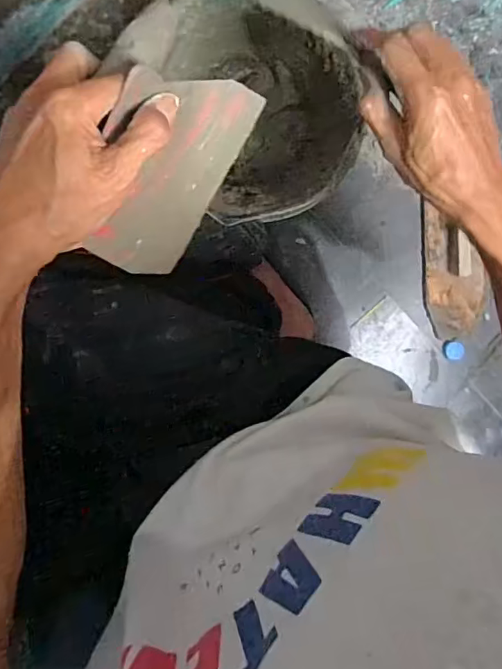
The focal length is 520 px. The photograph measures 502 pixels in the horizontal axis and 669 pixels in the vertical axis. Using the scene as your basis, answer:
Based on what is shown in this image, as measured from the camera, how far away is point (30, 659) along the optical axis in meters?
0.398

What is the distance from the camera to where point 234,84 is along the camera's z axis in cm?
36.8

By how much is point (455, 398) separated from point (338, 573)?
67.1cm

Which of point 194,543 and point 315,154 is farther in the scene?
point 315,154

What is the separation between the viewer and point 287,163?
0.769m

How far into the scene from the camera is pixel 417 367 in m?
0.848

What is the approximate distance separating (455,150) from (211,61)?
486 millimetres

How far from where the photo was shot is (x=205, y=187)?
42.1 cm

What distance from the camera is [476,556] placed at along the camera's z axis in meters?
0.245

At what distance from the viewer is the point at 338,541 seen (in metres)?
0.300

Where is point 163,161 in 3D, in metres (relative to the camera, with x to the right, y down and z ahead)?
(-0.063, -0.128, 0.378)

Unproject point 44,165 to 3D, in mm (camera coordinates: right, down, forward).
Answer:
(-120, -99, 304)

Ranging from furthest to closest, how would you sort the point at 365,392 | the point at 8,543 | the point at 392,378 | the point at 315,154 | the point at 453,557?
the point at 315,154 > the point at 392,378 > the point at 365,392 > the point at 8,543 > the point at 453,557

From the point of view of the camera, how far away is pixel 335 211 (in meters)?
0.780

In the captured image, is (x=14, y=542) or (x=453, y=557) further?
(x=14, y=542)

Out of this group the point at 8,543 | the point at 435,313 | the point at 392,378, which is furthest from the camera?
the point at 435,313

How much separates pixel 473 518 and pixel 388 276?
58.5 cm

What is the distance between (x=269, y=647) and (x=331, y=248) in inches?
23.91

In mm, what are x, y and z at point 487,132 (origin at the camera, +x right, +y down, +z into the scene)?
(175, -149, 356)

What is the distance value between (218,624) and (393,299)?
59.9cm

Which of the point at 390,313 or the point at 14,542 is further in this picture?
the point at 390,313

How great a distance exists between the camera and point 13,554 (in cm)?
36.3
